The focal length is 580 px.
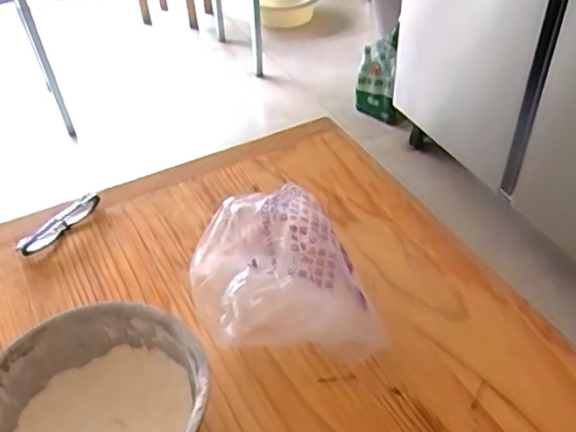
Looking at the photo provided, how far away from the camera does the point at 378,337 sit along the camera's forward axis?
2.257ft

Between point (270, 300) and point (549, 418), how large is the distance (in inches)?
13.13

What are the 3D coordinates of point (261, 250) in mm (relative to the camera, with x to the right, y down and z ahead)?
(-34, 44, 747)

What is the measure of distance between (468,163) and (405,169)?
385 mm

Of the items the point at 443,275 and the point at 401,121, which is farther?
the point at 401,121

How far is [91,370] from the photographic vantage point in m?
0.707

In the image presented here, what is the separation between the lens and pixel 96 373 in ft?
2.305

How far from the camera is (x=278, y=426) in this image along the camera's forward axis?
63.4cm

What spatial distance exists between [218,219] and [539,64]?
97.3 cm

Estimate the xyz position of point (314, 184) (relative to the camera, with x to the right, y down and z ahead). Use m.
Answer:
(0.044, -0.053, 0.963)

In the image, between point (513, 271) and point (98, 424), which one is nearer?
point (98, 424)

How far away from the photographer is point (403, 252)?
0.818 m

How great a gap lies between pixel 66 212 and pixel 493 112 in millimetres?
1408

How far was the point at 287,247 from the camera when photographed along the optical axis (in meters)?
0.720

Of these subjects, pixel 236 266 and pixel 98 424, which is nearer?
pixel 98 424

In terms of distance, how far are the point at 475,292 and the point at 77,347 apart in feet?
1.658

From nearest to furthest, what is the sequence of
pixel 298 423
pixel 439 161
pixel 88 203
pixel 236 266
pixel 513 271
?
pixel 298 423
pixel 236 266
pixel 88 203
pixel 513 271
pixel 439 161

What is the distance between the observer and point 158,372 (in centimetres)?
68.8

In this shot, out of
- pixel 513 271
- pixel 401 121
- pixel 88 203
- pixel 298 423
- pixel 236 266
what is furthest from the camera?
pixel 401 121

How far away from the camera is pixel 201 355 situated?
0.617 m

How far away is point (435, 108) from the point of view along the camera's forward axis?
2242 mm

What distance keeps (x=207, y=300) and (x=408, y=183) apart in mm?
1714

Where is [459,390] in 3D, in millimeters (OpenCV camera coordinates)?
(193, 196, 654)
